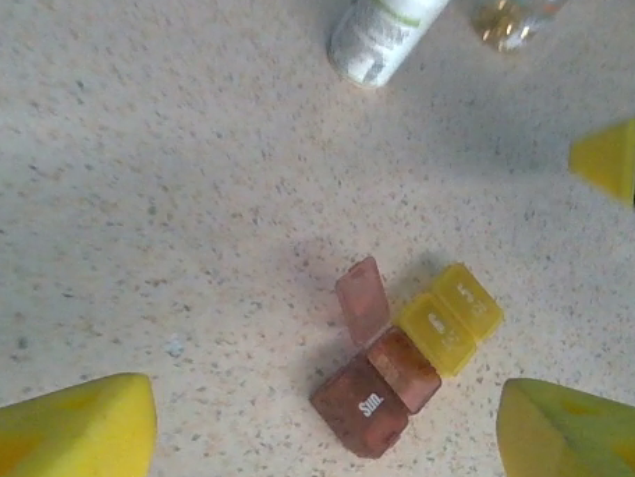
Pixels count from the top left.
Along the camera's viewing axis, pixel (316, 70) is 0.362 metres out.
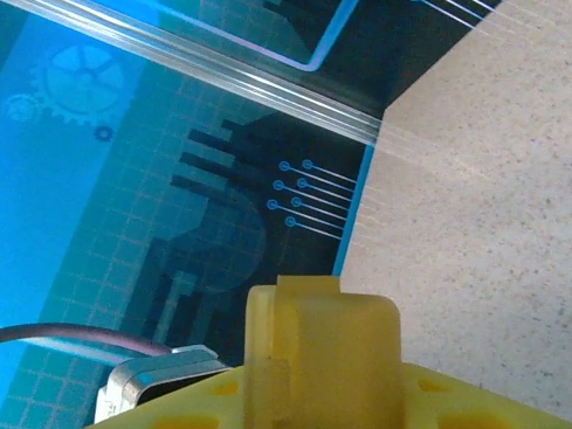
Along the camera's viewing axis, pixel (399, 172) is 0.624 metres out.
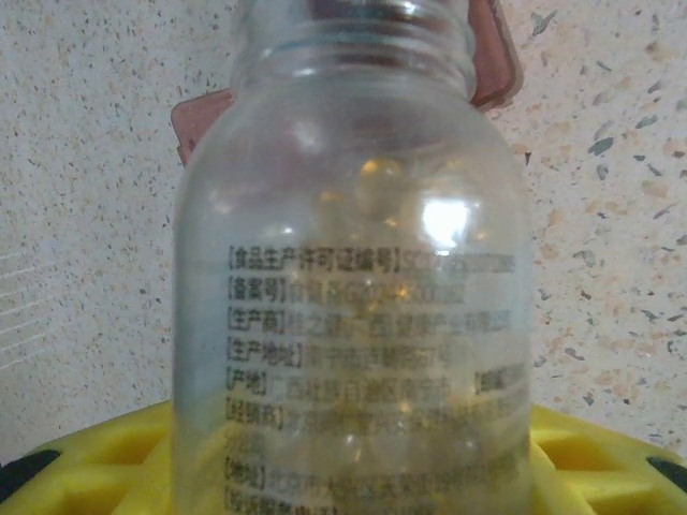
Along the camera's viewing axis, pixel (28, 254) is 0.264 metres out.
